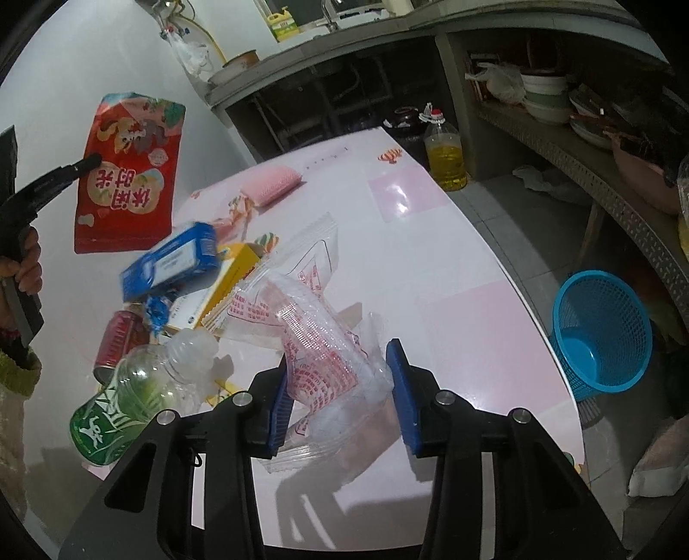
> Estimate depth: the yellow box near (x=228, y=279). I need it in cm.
Roughly 24.9 cm from the viewpoint.
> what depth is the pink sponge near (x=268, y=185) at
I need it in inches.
Roughly 15.2 in.
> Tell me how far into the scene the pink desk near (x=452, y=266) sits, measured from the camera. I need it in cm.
Depth: 18.4 cm.
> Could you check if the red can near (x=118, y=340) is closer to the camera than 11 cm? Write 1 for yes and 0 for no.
0
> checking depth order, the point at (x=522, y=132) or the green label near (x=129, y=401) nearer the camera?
The green label near (x=129, y=401) is closer.
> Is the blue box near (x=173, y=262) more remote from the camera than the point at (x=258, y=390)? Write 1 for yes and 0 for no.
1
